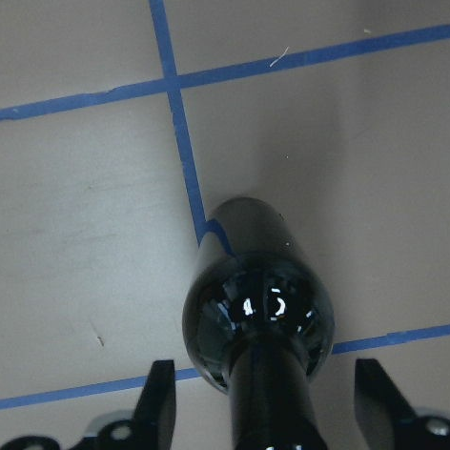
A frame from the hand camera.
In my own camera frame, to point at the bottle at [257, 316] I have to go up.
